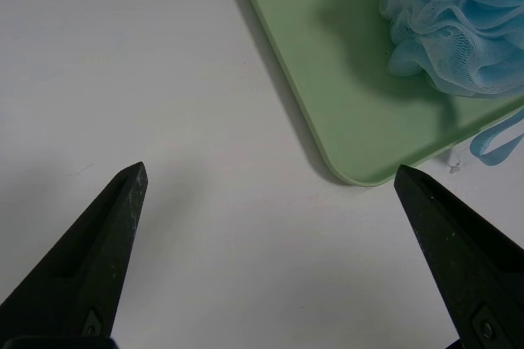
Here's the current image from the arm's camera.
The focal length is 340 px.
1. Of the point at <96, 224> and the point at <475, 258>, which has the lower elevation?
the point at <96, 224>
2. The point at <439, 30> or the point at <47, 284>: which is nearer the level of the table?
the point at <439, 30>
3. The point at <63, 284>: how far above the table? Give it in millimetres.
about 149 millimetres
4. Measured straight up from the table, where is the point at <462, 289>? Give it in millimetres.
about 152 millimetres
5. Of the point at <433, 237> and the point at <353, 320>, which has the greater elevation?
the point at <433, 237>
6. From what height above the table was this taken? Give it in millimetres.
about 225 millimetres
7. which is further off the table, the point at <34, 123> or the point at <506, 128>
the point at <506, 128>
